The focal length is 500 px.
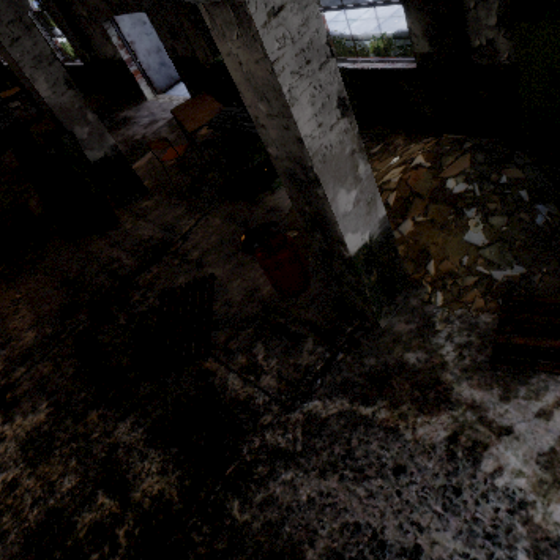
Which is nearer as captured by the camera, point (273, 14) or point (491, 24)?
point (273, 14)

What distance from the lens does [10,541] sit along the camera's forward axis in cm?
515

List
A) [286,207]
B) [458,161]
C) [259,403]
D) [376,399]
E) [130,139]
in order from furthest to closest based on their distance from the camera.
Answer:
[130,139] → [286,207] → [458,161] → [259,403] → [376,399]

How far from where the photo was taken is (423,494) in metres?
3.86

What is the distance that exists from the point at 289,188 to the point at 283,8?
149 centimetres

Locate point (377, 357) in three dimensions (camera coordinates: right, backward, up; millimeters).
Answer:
(972, -4910, -750)

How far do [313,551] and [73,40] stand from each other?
14.3 metres

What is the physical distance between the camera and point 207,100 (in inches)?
374

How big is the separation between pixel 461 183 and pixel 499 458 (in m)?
2.84

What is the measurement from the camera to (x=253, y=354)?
5.61 metres

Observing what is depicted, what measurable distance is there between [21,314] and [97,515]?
4361 millimetres

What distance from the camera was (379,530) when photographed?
3817 millimetres

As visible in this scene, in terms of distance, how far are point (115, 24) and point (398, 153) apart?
9269mm

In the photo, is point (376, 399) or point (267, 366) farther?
point (267, 366)

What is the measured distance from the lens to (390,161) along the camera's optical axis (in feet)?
22.1

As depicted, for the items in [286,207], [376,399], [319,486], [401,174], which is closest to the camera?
[319,486]

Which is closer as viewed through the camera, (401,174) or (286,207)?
(401,174)

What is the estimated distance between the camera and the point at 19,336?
25.5ft

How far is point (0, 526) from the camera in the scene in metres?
5.34

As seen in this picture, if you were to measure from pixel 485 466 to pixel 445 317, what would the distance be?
4.96ft

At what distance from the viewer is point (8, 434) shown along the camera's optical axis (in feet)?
20.7

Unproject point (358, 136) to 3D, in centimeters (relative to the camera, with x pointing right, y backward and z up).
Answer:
(66, -407, 118)

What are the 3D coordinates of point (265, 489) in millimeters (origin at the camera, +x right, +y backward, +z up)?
(-106, -4426, -1811)
